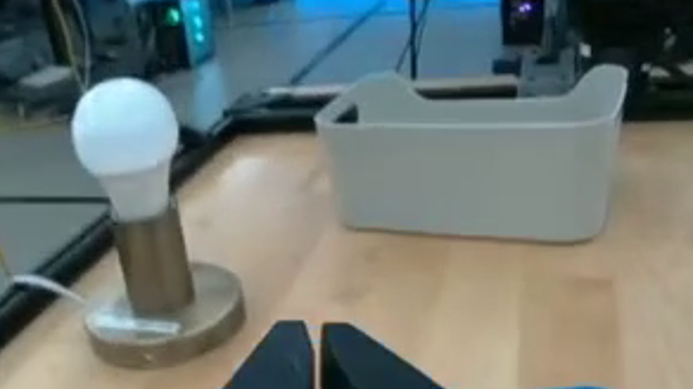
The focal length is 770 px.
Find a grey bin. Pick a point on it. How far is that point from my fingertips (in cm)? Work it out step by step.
Where the fingertips would meet: pixel (310, 348), depth ~ 11.0 cm
Grey bin: pixel (447, 167), depth ~ 49.9 cm
Forward = object depth - fingertip depth = 49.9 - 11.0 = 38.9 cm
Right of the fingertips ~ 12.5 cm
Down from the fingertips ~ -4.9 cm
Distance = sqrt(forward**2 + right**2 + down**2) = sqrt(38.9**2 + 12.5**2 + (-4.9)**2) = 41.2 cm
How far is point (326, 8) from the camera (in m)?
5.383
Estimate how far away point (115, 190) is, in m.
0.426
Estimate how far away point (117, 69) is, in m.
4.993
